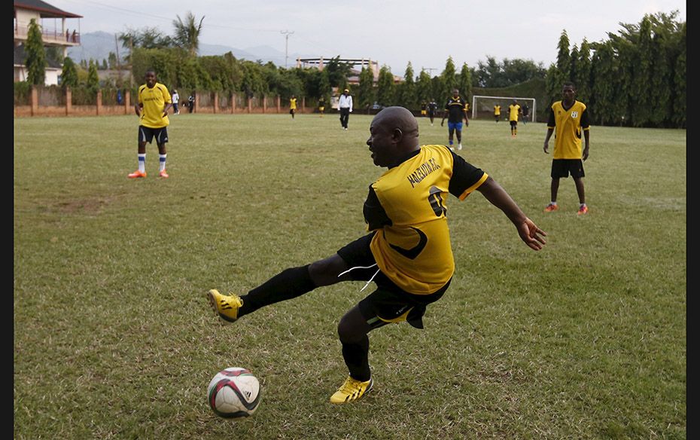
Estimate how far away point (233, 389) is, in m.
3.527
